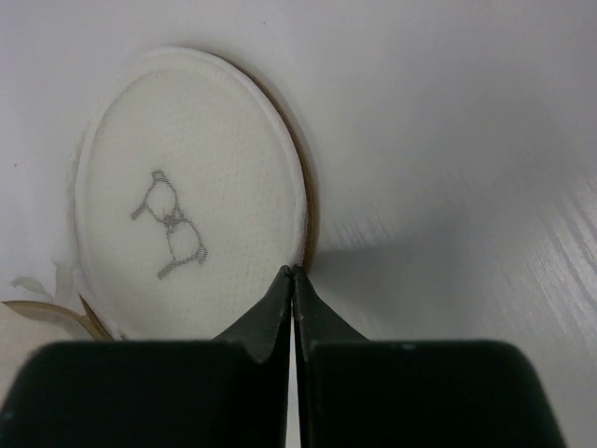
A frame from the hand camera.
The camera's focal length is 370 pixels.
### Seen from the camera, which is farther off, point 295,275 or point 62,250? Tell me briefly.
Looking at point 295,275 and point 62,250, the one further back is point 62,250.

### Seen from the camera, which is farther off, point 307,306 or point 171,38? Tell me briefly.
Looking at point 307,306 and point 171,38, the one further back is point 171,38.

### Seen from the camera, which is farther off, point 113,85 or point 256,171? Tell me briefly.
Looking at point 113,85 and point 256,171, the one further back is point 113,85.

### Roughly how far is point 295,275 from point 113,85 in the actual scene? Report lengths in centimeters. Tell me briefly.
From point 295,275 to point 113,85 it is 15.1 centimetres.

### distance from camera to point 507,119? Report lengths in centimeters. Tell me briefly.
In camera coordinates, point 507,119 has a depth of 11.5 centimetres.

